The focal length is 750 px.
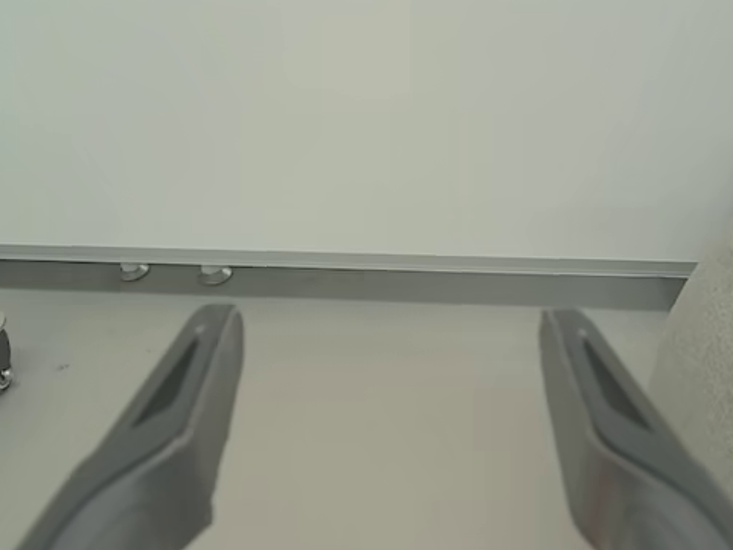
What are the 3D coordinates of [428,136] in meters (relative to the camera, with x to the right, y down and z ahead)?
(0.054, -0.119, 0.635)

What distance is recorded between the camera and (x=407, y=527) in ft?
1.870

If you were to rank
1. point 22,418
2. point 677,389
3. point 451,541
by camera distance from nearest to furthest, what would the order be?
point 677,389, point 451,541, point 22,418

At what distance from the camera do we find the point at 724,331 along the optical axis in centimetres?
35.5

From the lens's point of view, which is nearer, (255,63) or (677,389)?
(677,389)

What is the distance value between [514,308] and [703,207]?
20.3 cm

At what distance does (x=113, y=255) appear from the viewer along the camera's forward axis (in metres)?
0.755

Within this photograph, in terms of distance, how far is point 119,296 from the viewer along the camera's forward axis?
0.809m

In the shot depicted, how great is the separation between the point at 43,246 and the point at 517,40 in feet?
1.654

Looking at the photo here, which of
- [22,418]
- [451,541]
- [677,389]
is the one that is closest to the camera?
[677,389]

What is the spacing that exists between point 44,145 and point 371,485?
1.387 ft

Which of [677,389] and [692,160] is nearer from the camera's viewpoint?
[677,389]

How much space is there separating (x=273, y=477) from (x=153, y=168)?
0.298m

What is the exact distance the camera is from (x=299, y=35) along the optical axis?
1.944ft

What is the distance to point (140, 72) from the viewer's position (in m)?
0.627

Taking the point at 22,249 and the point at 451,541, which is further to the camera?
the point at 22,249

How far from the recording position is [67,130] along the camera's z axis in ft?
2.194

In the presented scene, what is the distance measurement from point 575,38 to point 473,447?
33.8cm

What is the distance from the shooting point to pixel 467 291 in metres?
0.784

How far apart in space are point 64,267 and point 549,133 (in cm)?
56.4

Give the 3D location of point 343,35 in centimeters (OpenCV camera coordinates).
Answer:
(-1.7, -19.1, 59.1)

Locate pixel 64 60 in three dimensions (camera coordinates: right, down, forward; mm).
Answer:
(-255, -183, 627)

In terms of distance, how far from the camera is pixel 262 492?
605 mm
